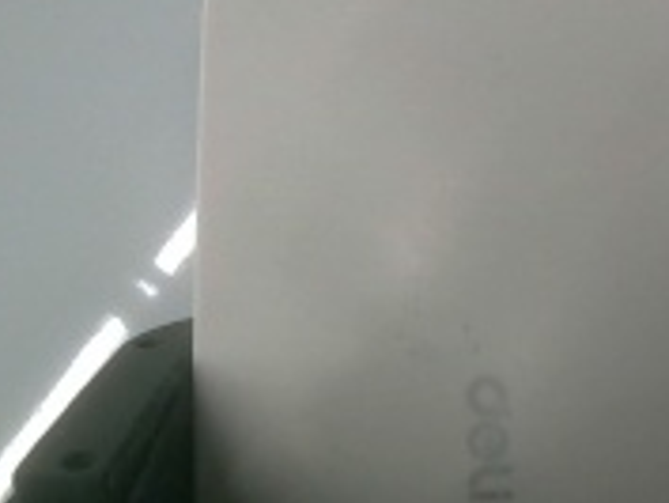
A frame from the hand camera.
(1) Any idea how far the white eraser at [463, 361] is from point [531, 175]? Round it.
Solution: 0.02 meters
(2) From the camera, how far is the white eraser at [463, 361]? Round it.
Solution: 0.09 meters
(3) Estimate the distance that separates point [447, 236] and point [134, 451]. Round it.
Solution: 0.04 meters
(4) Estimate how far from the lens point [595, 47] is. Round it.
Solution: 0.09 meters
